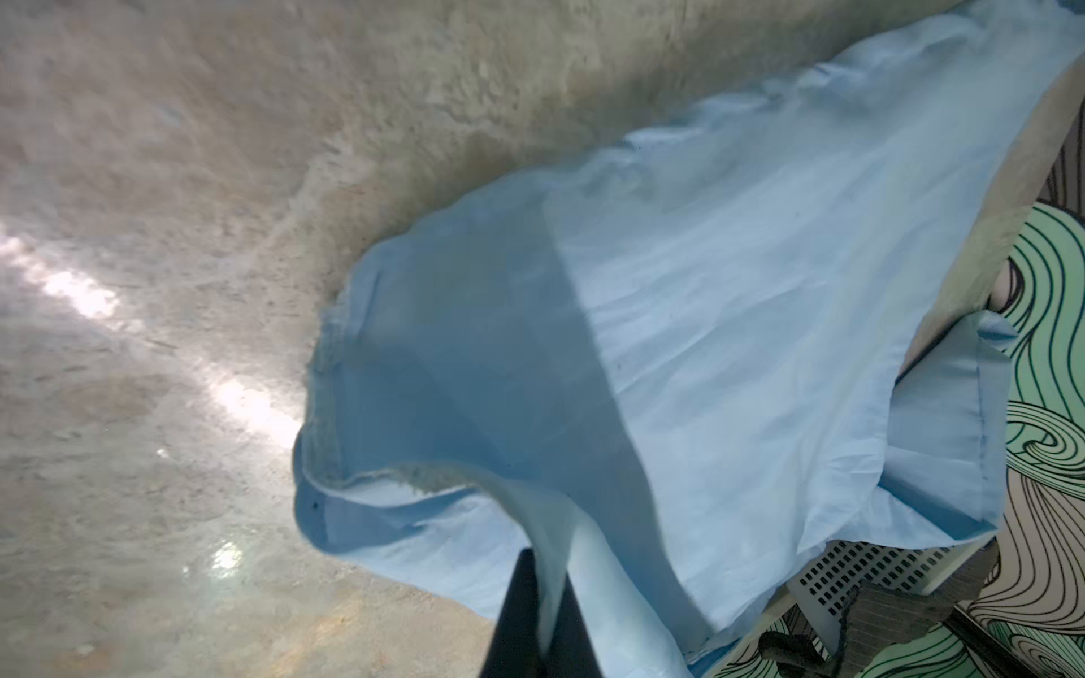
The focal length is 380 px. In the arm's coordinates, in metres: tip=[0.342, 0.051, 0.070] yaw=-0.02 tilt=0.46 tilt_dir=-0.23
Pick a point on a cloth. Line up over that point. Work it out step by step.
Cloth: pixel (604, 365)
Where the gripper would land: (457, 409)
Offset right in the picture ~ 0.056 m
Offset up in the picture ~ 0.010 m
Picture right, in the arm's axes = (cos(yaw), sin(yaw)) = (cos(-0.02), sin(-0.02)) = (1.000, -0.020)
Picture up, in the arm's axes = (-sin(yaw), cos(yaw)) = (0.020, 1.000)
Move = offset right * picture right + offset up * picture up = 0.056 * (1.000, -0.020) + 0.010 * (0.020, 1.000) = (0.056, 0.009) m
Goal = tip + move = (0.342, 0.051) + (0.056, 0.009) = (0.398, 0.060) m
Length of the move = sqrt(0.056**2 + 0.009**2) = 0.057 m
Lined up already (within 0.02 m)? 0.057 >= 0.02, so no
